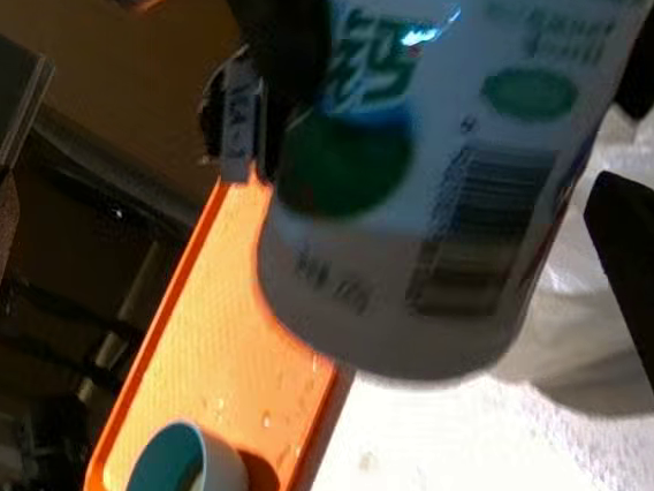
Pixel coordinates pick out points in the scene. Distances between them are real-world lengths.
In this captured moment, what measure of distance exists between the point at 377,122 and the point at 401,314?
30 millimetres

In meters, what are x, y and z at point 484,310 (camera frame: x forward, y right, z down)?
(0.119, 0.023, 0.010)

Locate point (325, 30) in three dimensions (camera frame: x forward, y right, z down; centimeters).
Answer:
(11.1, -0.1, -3.2)

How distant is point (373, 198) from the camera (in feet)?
0.363

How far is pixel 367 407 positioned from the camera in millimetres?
476

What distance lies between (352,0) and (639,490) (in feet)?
0.963

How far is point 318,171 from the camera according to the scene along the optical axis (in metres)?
0.114

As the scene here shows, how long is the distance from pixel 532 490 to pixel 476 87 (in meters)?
0.310

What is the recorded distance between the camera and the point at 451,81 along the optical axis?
0.334 feet

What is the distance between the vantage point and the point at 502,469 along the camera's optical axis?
385 millimetres

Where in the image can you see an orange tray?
(218, 342)

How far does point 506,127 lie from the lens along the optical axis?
104mm

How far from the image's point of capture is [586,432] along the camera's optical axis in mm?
359

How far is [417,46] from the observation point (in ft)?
0.333
